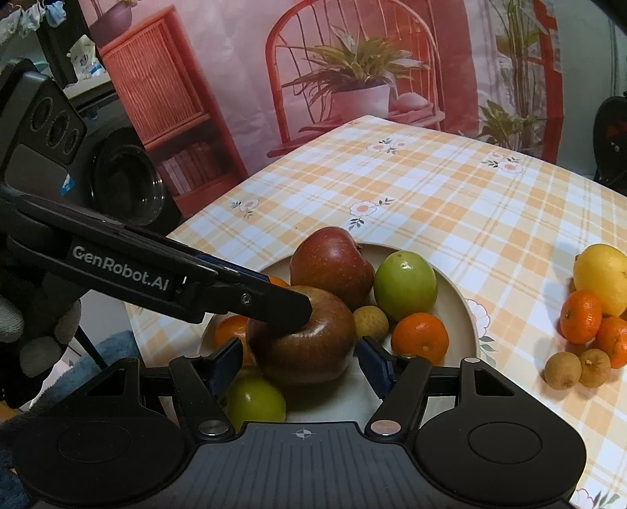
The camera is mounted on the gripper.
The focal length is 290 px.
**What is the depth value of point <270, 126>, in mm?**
611 mm, roughly.

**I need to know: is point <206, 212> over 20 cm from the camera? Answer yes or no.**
yes

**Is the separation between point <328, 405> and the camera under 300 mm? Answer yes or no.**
yes

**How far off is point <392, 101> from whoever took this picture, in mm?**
I'd estimate 579 mm.

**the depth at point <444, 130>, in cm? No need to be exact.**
Estimated at 64 cm.

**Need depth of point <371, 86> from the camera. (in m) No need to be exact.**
Around 0.55 m.

